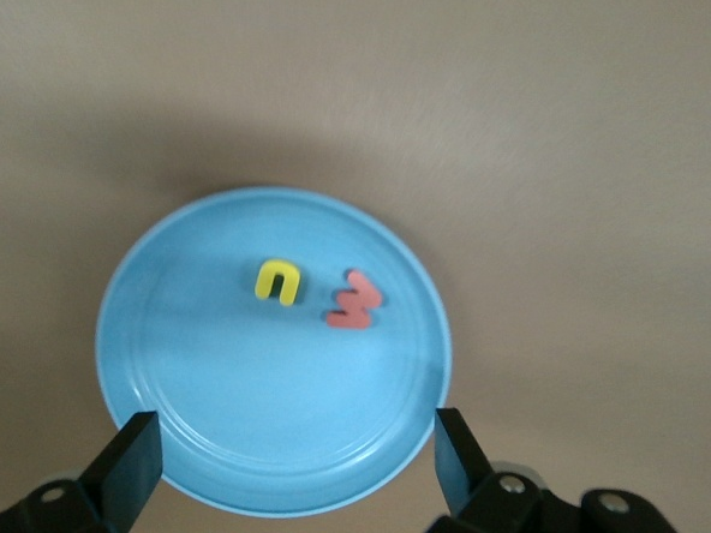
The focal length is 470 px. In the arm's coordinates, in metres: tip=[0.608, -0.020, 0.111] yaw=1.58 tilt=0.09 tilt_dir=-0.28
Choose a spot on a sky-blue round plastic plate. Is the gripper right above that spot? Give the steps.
Sky-blue round plastic plate: at (183, 365)
Going straight down, the gripper lands at: (313, 311)
Error right in the picture ≈ -0.078 m
Error up in the picture ≈ -0.033 m
Picture right, in the arm's axes = (cos(yaw), sin(yaw)) = (cos(1.58), sin(1.58)) = (-0.009, 1.000)
Picture up, in the arm's axes = (-sin(yaw), cos(yaw)) = (-1.000, -0.009)
Move = error right × picture right + error up × picture up = -0.078 × (-0.009, 1.000) + (-0.033) × (-1.000, -0.009) = (0.034, -0.078) m
New position = tip + move = (0.608, -0.020) + (0.034, -0.078) = (0.642, -0.098) m
Distance to move = √(0.034² + (-0.078)²) = 0.085 m
Lined up (within 0.02 m)? 0.085 ≥ 0.02, so no
